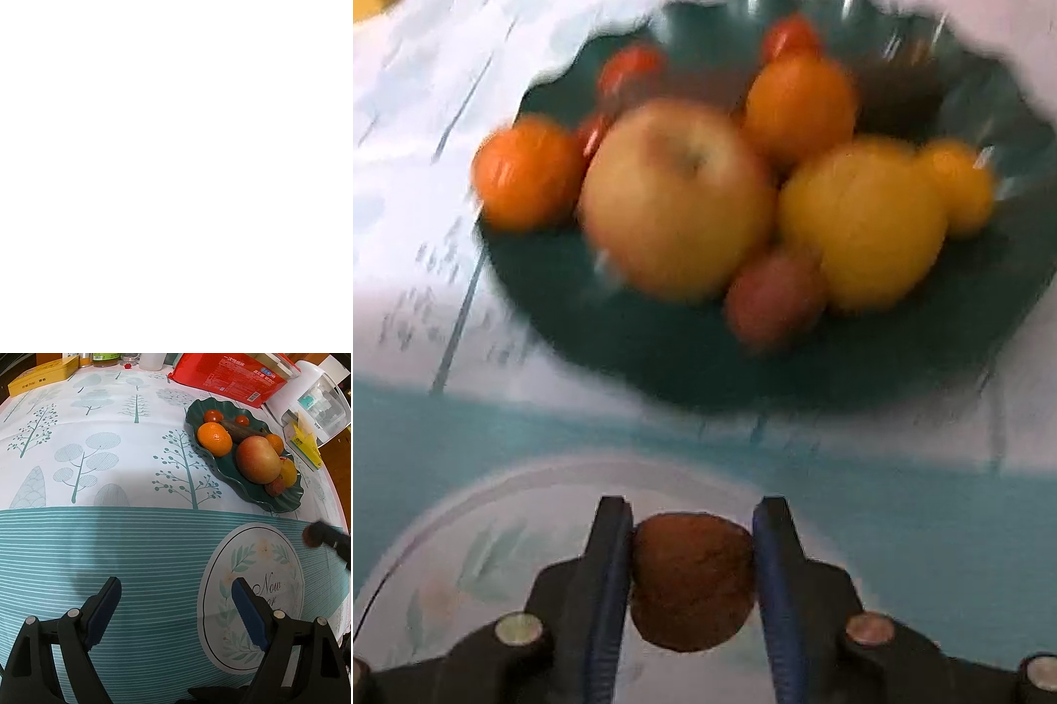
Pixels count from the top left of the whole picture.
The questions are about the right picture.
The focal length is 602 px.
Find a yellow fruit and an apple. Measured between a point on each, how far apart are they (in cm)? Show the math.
Yellow fruit: pixel (861, 227), depth ~ 17.0 cm
Apple: pixel (678, 198), depth ~ 17.2 cm
Gap in the image plane ~ 5.5 cm
Depth gap = 17.2 - 17.0 = 0.2 cm
Total distance = sqrt(gap in the image plane**2 + depth gap**2) = sqrt(5.5**2 + 0.2**2) = 5.5 cm
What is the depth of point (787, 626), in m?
0.09
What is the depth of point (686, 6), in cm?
27.7
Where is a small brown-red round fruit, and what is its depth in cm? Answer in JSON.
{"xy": [691, 582], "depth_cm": 11.2}
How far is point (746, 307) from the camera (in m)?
0.18
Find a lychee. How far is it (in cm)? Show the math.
Location: (773, 295)
Opposite edges: (732, 331), (817, 267)
Apparent size = sqrt((817 - 732)**2 + (331 - 267)**2) = 106 px
Actual size ~ 3.3 cm
Depth = focal length * actual size / apparent size = 602 * 3.3 / 106 = 18.7 cm
